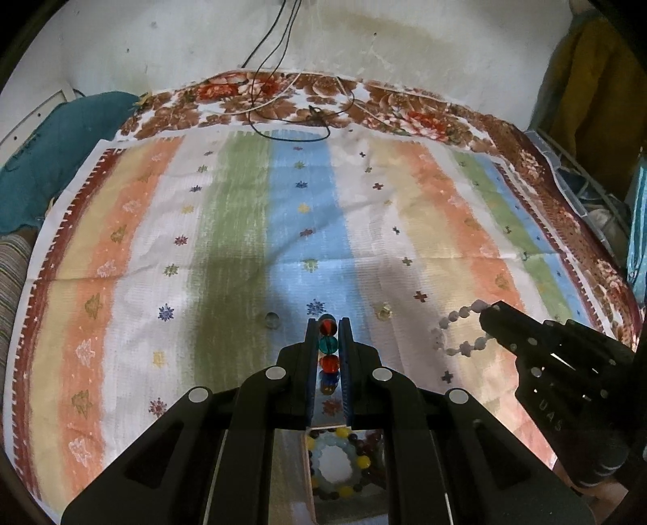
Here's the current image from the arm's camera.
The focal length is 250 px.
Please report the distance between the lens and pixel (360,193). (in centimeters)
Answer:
Close to 42.7 cm.
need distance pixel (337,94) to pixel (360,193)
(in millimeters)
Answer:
About 474 mm apart.
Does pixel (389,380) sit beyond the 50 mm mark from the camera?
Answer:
Yes
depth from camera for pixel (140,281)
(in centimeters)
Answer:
It's roughly 26.2 cm from the lens.
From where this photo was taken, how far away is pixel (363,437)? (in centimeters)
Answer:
20.7 cm or so.
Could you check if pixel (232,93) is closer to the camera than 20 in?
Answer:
No
